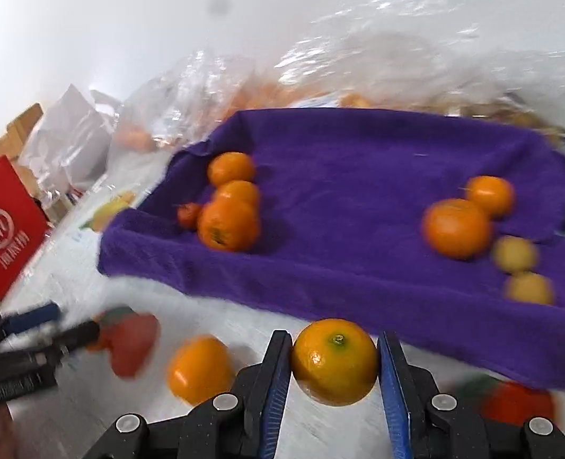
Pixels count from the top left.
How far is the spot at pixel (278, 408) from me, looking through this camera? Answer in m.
0.083 meters
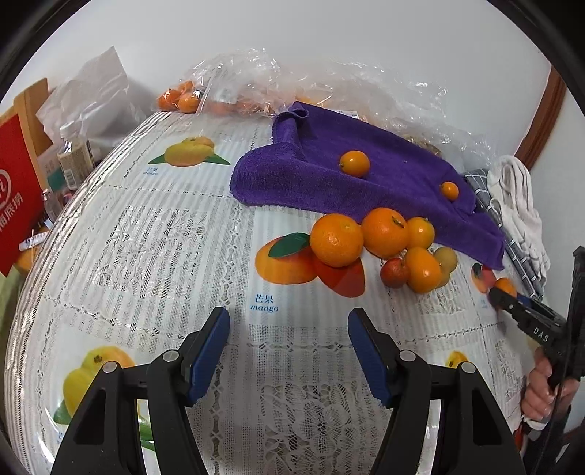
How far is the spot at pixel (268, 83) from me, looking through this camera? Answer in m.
0.270 meters
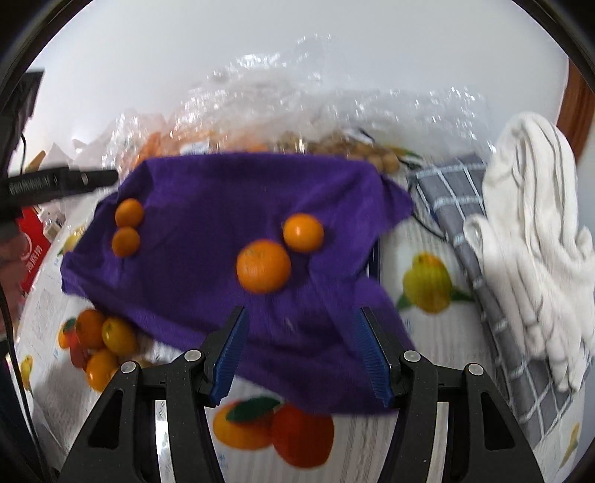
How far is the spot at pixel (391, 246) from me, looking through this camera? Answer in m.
0.203 meters
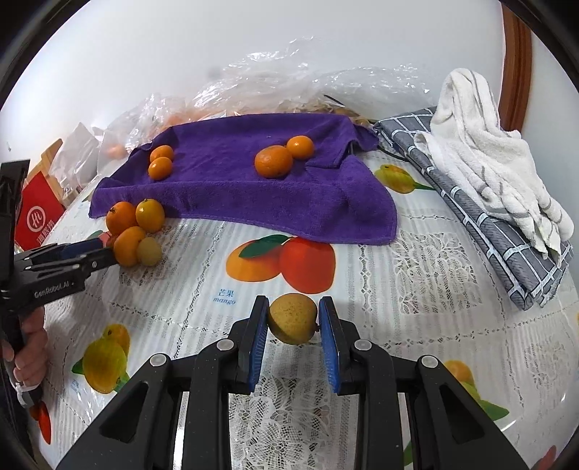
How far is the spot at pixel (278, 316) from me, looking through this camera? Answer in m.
0.103 meters
